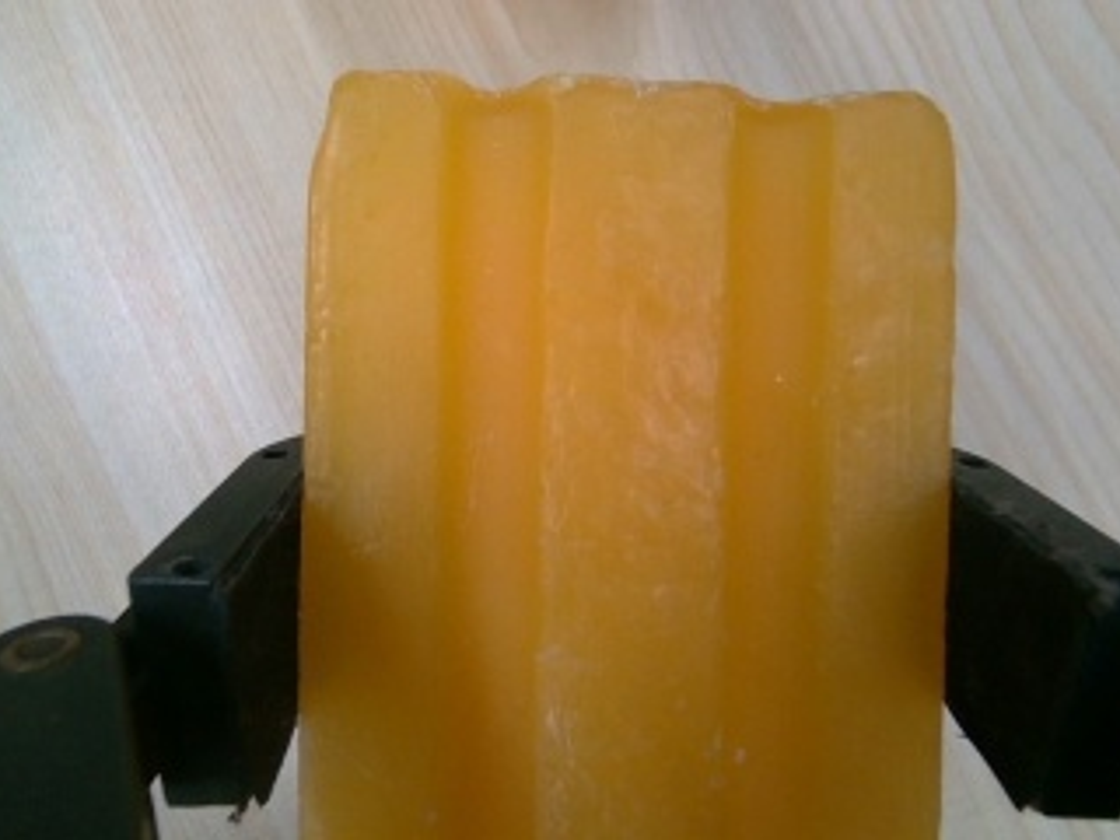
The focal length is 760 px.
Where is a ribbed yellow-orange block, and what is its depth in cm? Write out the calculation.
Position in the image: (624, 432)
Edges: (308, 455), (945, 469)
Apparent size = √((945 - 308)² + (469 - 455)²) = 637 px
Physical size ≈ 6.4 cm
Distance from the camera = focal length × physical size / apparent size = 760 × 6.4 / 637 = 7.6 cm
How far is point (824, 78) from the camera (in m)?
0.174
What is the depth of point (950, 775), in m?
0.176
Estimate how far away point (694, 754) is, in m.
0.075
